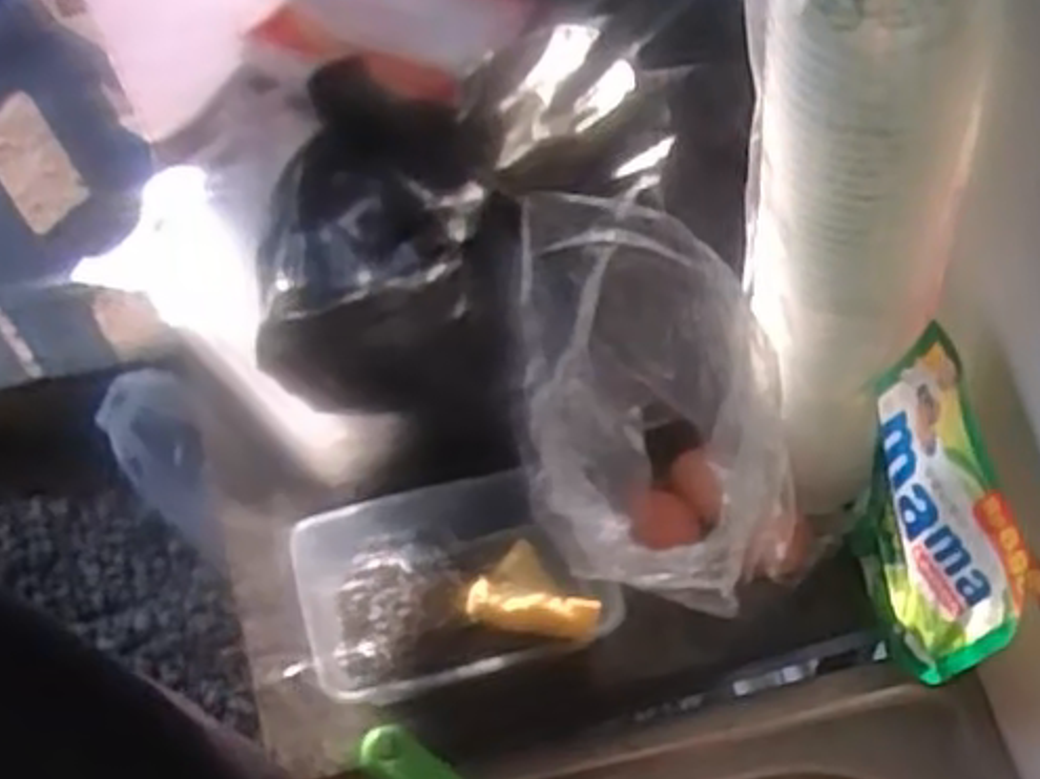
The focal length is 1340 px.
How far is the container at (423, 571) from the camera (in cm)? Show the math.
Edges: (316, 678), (620, 589)
Physical span ≈ 18.2 cm
Span in pixels = sqrt((620 - 316)^2 + (678 - 589)^2) = 317 px
Distance from the camera = focal length * physical span / span in pixels = 1340 * 18.2 / 317 = 76.9 cm
